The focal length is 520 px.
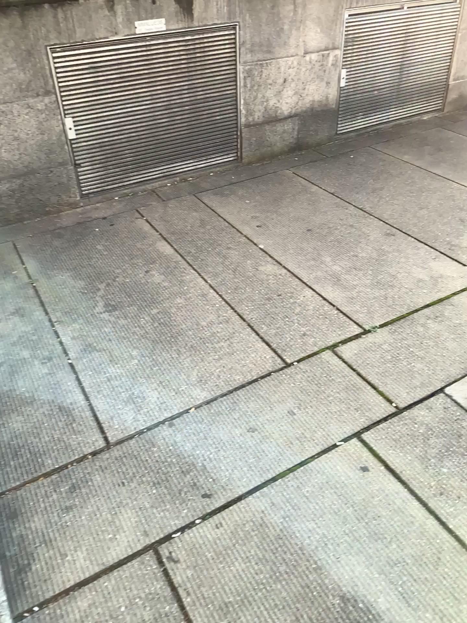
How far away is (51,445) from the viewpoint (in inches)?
69.5

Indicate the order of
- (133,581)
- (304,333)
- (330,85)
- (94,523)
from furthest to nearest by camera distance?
(330,85) → (304,333) → (94,523) → (133,581)

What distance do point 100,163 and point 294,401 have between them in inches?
83.9

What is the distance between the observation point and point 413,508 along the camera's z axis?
1.54 meters

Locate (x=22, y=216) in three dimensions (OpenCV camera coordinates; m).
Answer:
(-1.28, -0.54, 3.14)

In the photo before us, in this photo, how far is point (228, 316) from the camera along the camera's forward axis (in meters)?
2.32

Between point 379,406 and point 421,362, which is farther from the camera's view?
point 421,362

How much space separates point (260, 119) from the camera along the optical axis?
3684 millimetres

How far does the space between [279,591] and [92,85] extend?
276 centimetres

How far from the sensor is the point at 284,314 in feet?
7.59

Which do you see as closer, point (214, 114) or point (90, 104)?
point (90, 104)

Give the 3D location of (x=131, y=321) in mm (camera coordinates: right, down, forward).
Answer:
(-453, 74, 2311)

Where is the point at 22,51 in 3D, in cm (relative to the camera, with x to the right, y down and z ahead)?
(-111, -134, 272)

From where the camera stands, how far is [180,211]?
10.4 feet

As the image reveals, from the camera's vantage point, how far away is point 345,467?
166 cm

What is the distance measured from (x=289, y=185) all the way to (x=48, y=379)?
2.09m

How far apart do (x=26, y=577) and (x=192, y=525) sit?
469mm

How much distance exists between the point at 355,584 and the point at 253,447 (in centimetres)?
52

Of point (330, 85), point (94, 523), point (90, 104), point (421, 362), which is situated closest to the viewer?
point (94, 523)

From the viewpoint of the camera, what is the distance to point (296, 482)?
1.62m

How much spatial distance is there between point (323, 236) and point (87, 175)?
5.02 ft

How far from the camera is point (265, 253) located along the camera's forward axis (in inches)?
108

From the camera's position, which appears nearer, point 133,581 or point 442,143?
point 133,581
